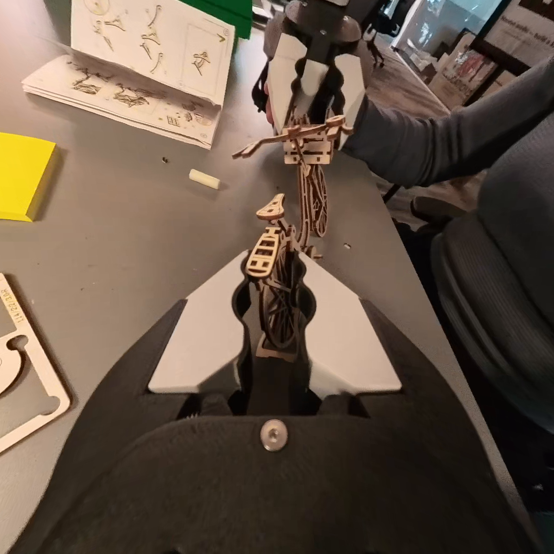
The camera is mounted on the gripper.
Query: Does point (104,382) appear closer to the camera than point (110,253) in this picture?
Result: yes
Query: What's the distance from my viewpoint to point (496,96)? Answer in centimeters. Digits only.
Result: 32.3
Query: Point (436,346): more than 11cm from the lens or not?
Result: yes
Query: Which sits further from the lens, point (27,30) or point (396,55)?
Result: point (396,55)
Query: For the log: distance between point (496,96) and point (530,480)? Answer in centimeters. Digits only.
Result: 50.1
